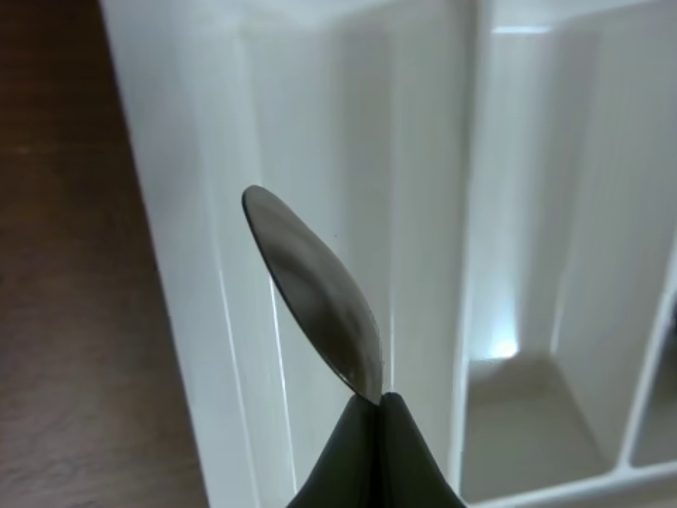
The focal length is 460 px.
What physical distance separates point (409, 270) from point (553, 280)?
0.226ft

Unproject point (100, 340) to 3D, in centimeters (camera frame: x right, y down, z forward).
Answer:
(-9.5, 3.5, 19.3)

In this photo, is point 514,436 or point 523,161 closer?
point 523,161

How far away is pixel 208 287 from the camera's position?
0.462ft

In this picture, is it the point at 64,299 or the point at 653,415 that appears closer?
the point at 64,299

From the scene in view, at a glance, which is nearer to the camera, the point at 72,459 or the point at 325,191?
the point at 325,191

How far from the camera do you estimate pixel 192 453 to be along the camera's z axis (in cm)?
22.1

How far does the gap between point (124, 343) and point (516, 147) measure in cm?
18.0

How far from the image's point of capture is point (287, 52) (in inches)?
6.20

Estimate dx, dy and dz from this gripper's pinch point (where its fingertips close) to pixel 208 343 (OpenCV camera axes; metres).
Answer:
(-0.048, -0.006, 0.052)

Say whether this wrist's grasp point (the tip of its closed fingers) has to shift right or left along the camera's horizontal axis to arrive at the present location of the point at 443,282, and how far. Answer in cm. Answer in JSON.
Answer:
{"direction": "right", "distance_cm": 3.8}

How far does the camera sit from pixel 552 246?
0.197 metres

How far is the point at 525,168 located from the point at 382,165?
0.062 meters

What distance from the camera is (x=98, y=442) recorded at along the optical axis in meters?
0.211

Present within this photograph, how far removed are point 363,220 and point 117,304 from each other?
4.03 inches

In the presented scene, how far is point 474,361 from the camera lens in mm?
218

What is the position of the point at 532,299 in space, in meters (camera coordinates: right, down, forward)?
(0.092, 0.022, 0.209)

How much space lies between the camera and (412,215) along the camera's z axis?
18.4 cm

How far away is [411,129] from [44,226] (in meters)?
0.138

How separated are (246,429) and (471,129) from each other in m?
0.139

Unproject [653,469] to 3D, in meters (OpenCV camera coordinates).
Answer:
(0.149, 0.102, 0.201)

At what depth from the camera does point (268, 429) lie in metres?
0.216

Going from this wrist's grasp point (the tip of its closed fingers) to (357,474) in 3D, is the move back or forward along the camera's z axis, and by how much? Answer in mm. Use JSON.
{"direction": "back", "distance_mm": 32}

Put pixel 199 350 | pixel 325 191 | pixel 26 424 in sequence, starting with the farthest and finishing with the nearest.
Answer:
pixel 26 424
pixel 325 191
pixel 199 350

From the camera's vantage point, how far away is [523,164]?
18.5 centimetres

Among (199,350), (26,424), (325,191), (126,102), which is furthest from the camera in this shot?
(26,424)

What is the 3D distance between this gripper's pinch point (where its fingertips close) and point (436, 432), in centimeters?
10.4
